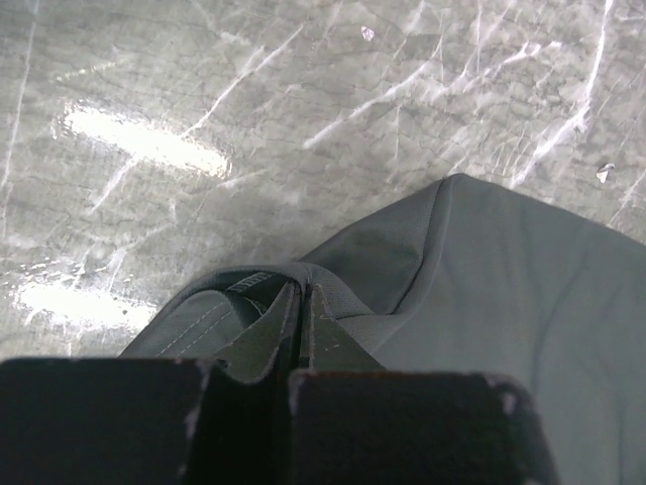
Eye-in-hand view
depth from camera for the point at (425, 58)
The depth is 0.209 metres.
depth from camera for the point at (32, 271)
The depth is 0.171 metres.
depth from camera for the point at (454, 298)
The depth is 0.227 metres.
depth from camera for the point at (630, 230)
The depth is 0.263 metres.
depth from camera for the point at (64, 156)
The depth is 0.169 metres.
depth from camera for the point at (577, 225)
The depth is 0.248 metres.
